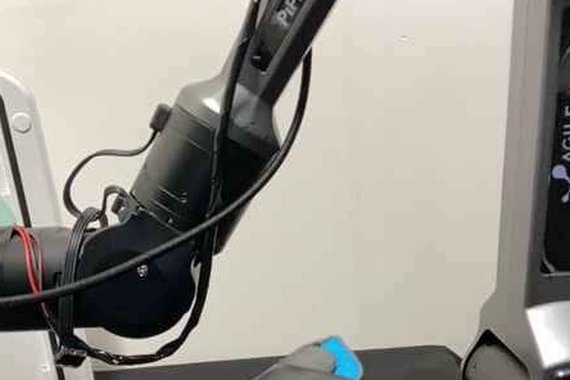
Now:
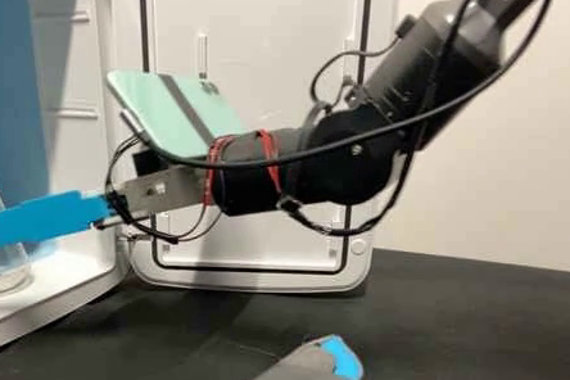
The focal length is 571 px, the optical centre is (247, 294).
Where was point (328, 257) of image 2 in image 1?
out of view
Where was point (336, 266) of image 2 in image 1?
out of view
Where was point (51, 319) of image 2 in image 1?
out of view
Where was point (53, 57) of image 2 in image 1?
out of view
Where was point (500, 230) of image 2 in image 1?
[236, 326]
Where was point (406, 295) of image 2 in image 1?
out of view
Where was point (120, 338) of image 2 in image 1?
out of view
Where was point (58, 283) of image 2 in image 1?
out of view
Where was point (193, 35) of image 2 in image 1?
out of view
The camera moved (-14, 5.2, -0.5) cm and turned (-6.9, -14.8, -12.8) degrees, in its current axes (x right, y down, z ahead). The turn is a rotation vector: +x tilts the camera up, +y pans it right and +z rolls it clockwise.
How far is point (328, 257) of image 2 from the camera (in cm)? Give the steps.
Same point in image 1: out of view, so can't triangulate
Estimated depth ≈ 60.2 cm
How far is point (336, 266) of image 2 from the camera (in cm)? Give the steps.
Same point in image 1: out of view, so can't triangulate
Estimated depth ≈ 60.1 cm
